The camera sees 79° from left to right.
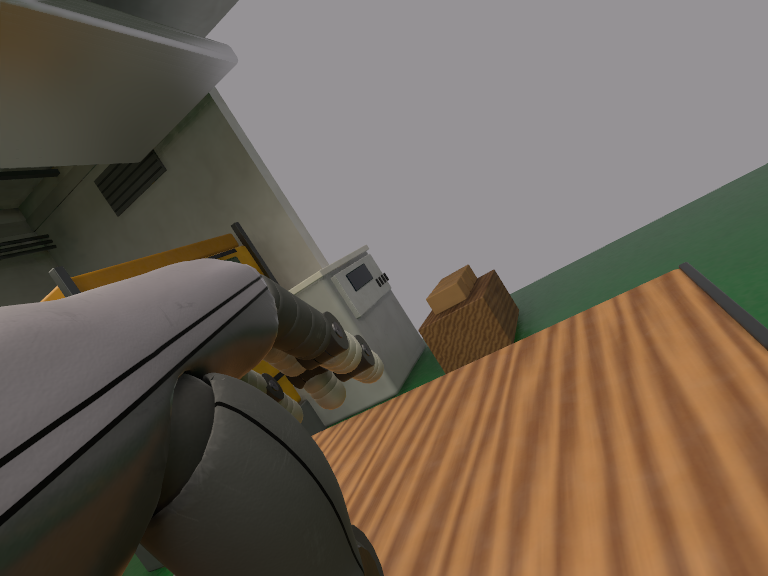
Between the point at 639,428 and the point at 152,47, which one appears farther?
the point at 152,47

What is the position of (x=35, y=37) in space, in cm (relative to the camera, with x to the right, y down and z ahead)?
(-211.1, -151.7, 281.9)

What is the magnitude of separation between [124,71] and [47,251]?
3846mm

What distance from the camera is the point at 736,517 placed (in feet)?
1.357

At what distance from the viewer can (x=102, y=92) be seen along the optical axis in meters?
3.642

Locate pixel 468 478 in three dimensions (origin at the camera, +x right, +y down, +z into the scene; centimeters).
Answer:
(13.0, 29.4, 71.8)

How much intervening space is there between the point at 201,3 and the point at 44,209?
3.422 meters

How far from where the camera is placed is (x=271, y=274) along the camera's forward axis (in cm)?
481.6

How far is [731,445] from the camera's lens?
1.601 feet

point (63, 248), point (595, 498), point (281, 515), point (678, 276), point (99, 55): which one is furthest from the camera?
point (63, 248)

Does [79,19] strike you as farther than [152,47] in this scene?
No

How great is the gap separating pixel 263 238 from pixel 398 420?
4.303 m

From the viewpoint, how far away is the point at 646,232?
4200mm

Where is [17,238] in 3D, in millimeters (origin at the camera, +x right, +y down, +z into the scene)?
(-4719, -637, 5992)

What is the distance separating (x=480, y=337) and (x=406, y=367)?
3.357 feet

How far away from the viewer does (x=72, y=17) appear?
112.33 inches

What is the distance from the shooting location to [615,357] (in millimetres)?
795

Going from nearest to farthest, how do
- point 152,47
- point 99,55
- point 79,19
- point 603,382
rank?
1. point 603,382
2. point 79,19
3. point 99,55
4. point 152,47

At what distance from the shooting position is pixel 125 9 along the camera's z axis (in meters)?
4.190

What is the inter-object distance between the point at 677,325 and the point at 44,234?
24.249ft

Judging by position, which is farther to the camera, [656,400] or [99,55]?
[99,55]

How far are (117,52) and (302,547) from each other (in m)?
4.151

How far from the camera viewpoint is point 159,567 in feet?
11.575
